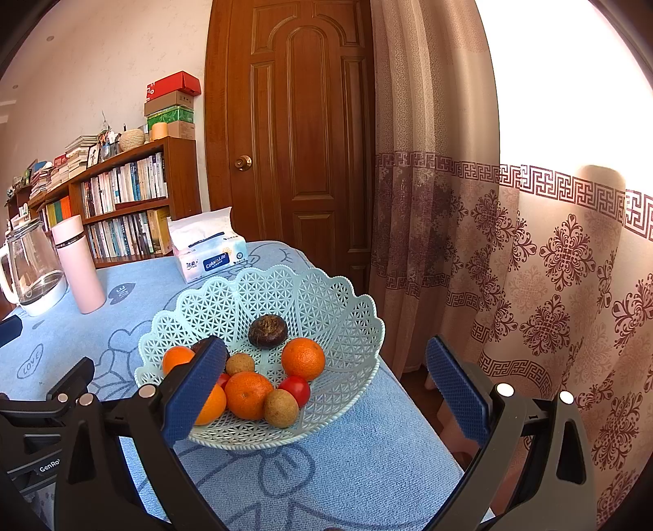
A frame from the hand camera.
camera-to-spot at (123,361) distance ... 20.8 centimeters
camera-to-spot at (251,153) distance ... 103.6 centimeters
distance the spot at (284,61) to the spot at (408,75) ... 64.7 centimeters
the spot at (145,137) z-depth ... 83.8 centimeters
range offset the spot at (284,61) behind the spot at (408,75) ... 29.6 centimeters
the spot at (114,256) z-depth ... 104.8 centimeters
